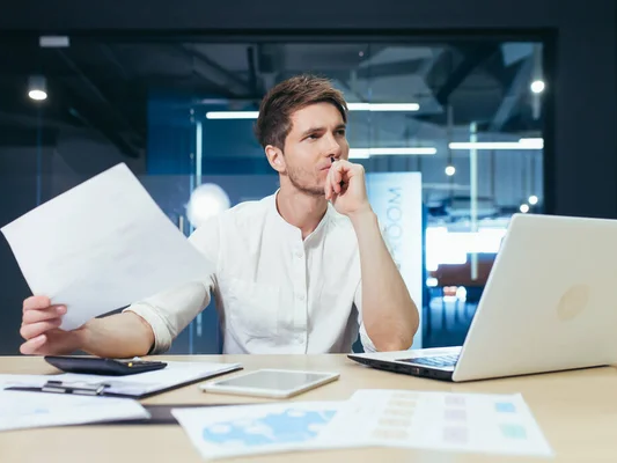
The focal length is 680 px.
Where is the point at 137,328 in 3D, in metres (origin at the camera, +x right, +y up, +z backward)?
(-0.37, -0.21, -1.49)

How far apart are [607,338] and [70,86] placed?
342cm

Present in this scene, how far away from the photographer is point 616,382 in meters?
1.08

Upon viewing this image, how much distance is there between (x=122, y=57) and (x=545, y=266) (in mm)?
3336

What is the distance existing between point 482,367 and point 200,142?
3058 mm

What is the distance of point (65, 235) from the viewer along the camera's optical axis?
1.05 m

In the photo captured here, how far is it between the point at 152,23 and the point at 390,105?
1396 millimetres

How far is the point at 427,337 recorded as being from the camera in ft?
12.6

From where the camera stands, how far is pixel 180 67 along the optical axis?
387cm

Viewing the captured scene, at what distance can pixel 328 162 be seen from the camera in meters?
2.02

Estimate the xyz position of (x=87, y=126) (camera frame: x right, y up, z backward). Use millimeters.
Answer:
(-1264, 599, -3894)

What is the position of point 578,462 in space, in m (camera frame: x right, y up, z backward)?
(0.25, -0.22, -0.63)

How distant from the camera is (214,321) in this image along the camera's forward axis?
3.92m

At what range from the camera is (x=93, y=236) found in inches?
41.4

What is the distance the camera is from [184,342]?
3954mm

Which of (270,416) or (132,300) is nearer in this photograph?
(270,416)

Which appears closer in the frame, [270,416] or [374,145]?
[270,416]

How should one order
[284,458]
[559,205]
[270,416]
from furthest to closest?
[559,205]
[270,416]
[284,458]

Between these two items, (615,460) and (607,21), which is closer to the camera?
(615,460)

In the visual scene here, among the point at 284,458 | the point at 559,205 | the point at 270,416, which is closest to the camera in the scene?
the point at 284,458

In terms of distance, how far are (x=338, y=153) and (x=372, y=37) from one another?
1962 millimetres

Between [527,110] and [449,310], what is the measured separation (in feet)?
3.97

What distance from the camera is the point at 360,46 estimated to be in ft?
12.6
